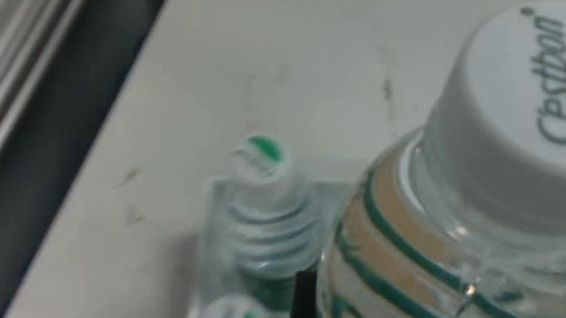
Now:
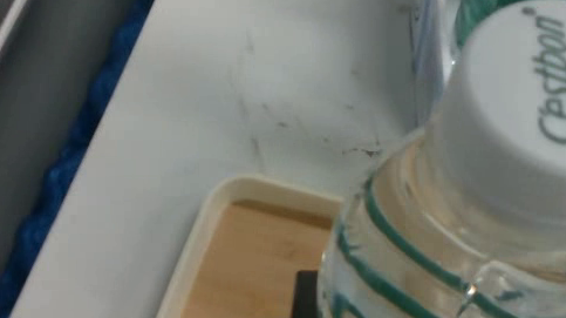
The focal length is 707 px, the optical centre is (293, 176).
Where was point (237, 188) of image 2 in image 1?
out of view
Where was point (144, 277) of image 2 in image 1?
out of view
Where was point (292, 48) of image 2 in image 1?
out of view
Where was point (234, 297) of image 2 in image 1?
out of view
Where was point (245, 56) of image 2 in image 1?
out of view
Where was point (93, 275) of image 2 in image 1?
out of view
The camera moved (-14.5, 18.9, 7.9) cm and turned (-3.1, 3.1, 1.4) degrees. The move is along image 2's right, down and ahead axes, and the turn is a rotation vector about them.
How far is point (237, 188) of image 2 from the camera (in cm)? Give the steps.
In image 1: out of view, so can't triangulate
Depth ~ 36.0 cm
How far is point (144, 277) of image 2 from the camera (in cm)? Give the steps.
In image 1: out of view, so can't triangulate
Depth ~ 35.1 cm
